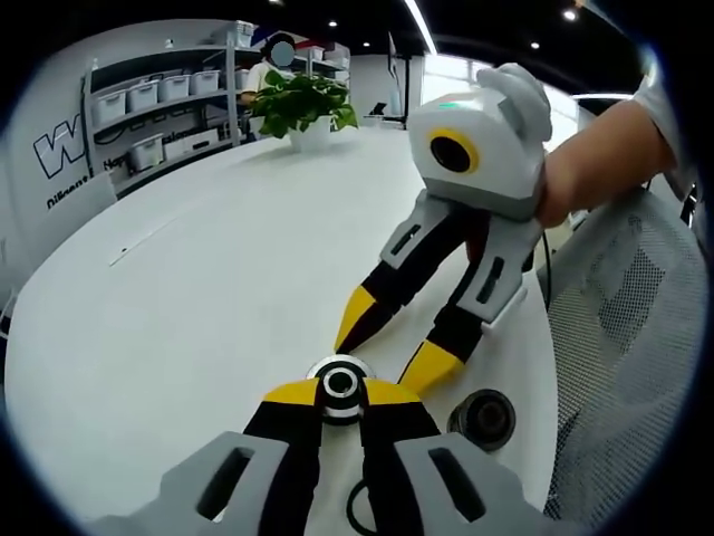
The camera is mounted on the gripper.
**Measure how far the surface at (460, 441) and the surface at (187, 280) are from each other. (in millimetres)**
Estimated: 267 mm.

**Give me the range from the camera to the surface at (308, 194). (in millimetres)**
Its depth is about 385 mm.

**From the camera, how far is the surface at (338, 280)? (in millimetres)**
That's 217 mm.

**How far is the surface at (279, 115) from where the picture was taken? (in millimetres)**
It's about 590 mm away.

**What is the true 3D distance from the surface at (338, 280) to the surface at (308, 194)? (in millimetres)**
Around 227 mm, point to point.

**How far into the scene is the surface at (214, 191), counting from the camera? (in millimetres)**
434 mm, roughly.

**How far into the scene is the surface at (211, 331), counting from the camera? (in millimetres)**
Close to 166 mm.

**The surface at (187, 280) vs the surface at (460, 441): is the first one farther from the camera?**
yes

